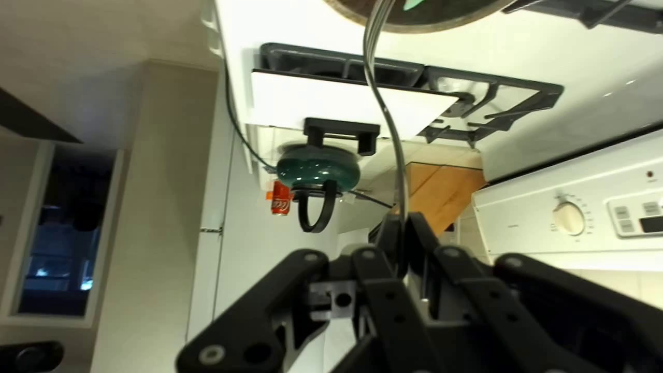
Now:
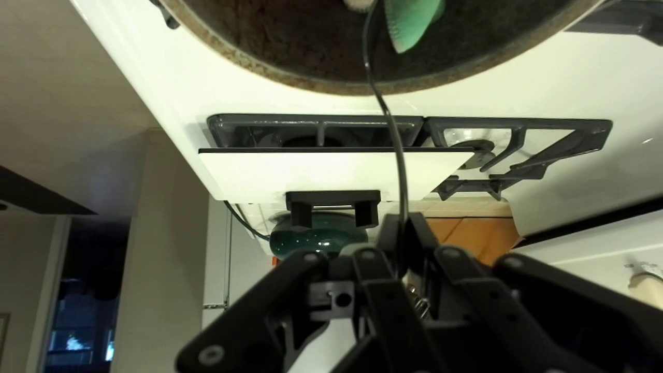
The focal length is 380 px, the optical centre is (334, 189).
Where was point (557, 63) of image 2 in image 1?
[524, 34]
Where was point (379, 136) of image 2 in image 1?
[388, 77]
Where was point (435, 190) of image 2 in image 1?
[422, 134]
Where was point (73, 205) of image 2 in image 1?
[59, 131]
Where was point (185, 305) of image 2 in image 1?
[175, 234]
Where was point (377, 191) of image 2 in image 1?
[378, 126]
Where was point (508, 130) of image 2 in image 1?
[486, 86]
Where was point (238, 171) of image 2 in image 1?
[276, 92]
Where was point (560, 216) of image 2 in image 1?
[518, 165]
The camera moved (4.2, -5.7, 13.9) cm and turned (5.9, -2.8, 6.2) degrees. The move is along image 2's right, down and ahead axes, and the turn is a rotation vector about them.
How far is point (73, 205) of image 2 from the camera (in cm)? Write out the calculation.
Same point in image 1: (59, 131)
Lens distortion: small
With the camera's turn undone = (59, 131) rotated by (-5.9, 2.8, -6.2) degrees = (86, 200)
Disparity in x = 86 − 73 = 13 px
Pixels from centre = 86 − 334 = -248 px
Depth = (focal length × move right − pixels from centre × move ahead) ÷ disparity = (380 × 4.2 − (-248) × 13.9) ÷ 13 = (1596 − (-3447.2)) ÷ 13 = 5043.2 ÷ 13 = 387.9 cm
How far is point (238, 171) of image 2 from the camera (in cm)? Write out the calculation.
Same point in image 1: (276, 92)
Lens distortion: small
With the camera's turn undone = (276, 92) rotated by (-5.9, 2.8, -6.2) degrees = (288, 139)
Disparity in x = 288 − 238 = 50 px
Pixels from centre = 288 − 334 = -46 px
Depth = (focal length × move right − pixels from centre × move ahead) ÷ disparity = (380 × 4.2 − (-46) × 13.9) ÷ 50 = (1596 − (-639.4)) ÷ 50 = 2235.4 ÷ 50 = 44.7 cm
